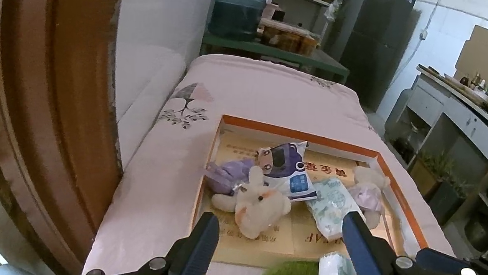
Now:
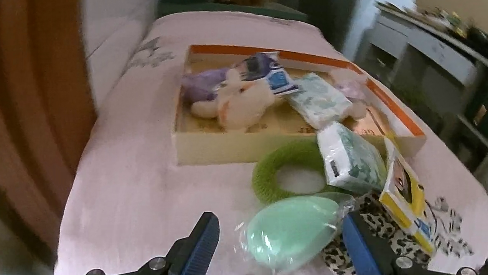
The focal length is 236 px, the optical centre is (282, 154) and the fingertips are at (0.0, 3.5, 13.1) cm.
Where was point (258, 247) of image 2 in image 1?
out of view
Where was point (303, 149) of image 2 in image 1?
[304, 270]
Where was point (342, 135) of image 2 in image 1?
[340, 271]
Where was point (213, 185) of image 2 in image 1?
out of view
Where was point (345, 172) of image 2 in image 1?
out of view
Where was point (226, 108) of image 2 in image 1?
[243, 213]
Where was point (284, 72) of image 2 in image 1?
[306, 175]
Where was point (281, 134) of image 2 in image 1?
[288, 252]
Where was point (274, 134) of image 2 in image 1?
[281, 253]
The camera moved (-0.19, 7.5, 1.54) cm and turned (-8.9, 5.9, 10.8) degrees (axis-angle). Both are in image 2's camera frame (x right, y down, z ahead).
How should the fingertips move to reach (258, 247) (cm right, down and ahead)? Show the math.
Same point in image 1: out of view, so can't triangulate
Estimated depth ≈ 12.5 cm
Right of the camera ≈ -1.3 cm
Down from the camera ≈ 5.2 cm
From the fingertips = (right, down, depth) - fingertips = (-1.3, 5.2, 12.5) - (0.0, 3.5, 13.1) = (-1.3, 1.7, -0.6) cm
Between the fingers? maybe
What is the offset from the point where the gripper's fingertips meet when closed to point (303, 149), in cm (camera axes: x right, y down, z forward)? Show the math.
Same point in image 1: (304, 270)
Lens distortion: too large to triangulate
Estimated depth ≈ 19.5 cm
Right of the camera = (x - centre x) * depth / focal length = (303 - 282) * 19.5 / 236 = 1.7 cm
Down from the camera = (y - centre y) * depth / focal length = (149 - 154) * 19.5 / 236 = -0.4 cm
From the fingertips = (right, down, depth) - fingertips = (1.7, -0.4, 19.5) - (0.0, 3.5, 13.1) = (1.7, -3.9, 6.4) cm
Between the fingers? no
